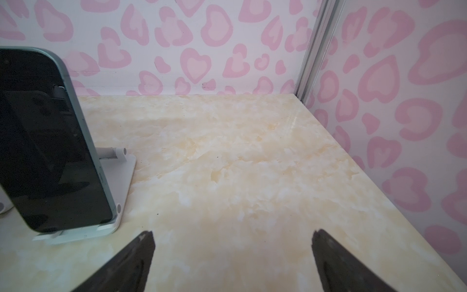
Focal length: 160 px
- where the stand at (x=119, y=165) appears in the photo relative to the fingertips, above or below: above
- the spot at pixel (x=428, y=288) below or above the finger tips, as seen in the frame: below
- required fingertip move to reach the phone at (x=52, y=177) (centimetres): left: 15, up: 0 and forward: 5
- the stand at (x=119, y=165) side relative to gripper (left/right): left
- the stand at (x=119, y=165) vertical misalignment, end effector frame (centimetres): down: 4
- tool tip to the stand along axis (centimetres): 13
